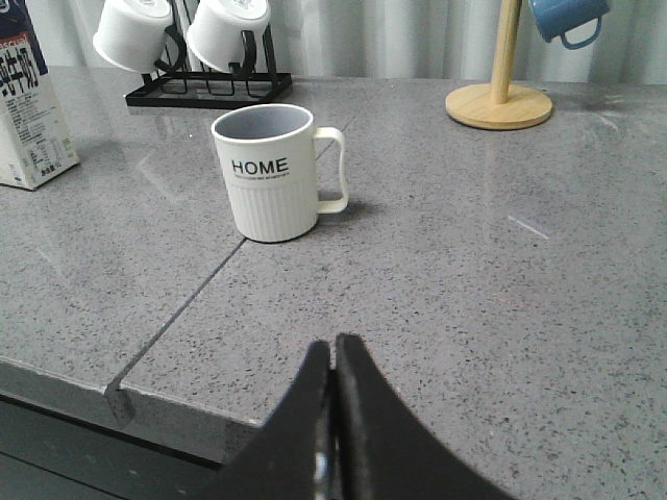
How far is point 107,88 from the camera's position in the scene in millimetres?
901

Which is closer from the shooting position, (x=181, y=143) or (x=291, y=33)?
(x=181, y=143)

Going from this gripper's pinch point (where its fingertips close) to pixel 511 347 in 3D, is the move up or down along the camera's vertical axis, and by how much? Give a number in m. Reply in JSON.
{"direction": "down", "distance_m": 0.035}

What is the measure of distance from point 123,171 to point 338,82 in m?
0.365

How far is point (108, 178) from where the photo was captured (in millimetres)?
577

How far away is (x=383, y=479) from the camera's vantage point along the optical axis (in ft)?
0.209

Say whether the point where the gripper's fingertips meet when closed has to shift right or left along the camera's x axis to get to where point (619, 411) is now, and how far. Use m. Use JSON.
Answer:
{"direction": "right", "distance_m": 0.147}

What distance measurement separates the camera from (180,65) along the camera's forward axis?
73.4 cm

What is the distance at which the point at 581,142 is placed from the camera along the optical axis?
0.547 metres

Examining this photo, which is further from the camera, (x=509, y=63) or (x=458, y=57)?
(x=458, y=57)

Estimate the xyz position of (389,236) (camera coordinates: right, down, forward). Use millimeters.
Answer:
(43, -2, 427)

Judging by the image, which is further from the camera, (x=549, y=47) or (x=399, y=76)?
(x=399, y=76)

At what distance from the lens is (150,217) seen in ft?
1.615

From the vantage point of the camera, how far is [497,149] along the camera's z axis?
1.803ft

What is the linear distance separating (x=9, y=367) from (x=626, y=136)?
0.595 meters

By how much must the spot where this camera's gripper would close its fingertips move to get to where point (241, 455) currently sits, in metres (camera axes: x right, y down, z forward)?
(-0.014, -0.002, -0.046)

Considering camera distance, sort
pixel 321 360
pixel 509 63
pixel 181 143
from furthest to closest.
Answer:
pixel 181 143 → pixel 509 63 → pixel 321 360

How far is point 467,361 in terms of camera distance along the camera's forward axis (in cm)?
30.8

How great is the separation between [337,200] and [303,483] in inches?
15.68

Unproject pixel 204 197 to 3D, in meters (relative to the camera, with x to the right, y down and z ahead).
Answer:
(-0.134, -0.042, 0.515)

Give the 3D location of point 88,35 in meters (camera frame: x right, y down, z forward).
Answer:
(-0.476, -0.387, 0.980)

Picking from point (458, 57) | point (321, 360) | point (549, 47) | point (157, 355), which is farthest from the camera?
point (458, 57)

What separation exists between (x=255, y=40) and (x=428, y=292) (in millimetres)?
449

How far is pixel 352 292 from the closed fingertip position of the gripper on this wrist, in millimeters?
254

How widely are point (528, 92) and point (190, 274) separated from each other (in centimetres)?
48.4

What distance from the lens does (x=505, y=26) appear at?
0.567 meters

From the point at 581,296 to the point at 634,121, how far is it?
33.4cm
